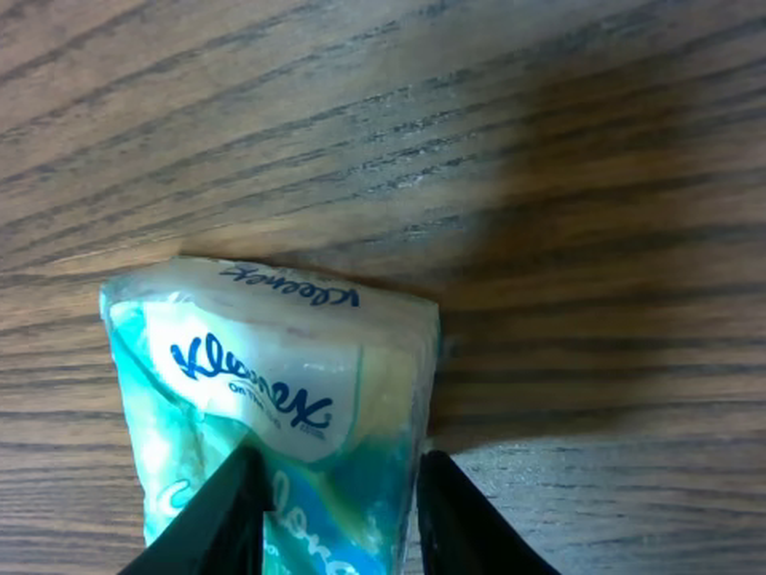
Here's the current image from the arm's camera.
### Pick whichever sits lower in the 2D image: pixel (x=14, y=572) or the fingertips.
Pixel (x=14, y=572).

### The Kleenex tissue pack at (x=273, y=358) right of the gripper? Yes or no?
No.

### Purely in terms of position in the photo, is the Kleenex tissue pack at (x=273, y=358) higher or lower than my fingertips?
Higher.

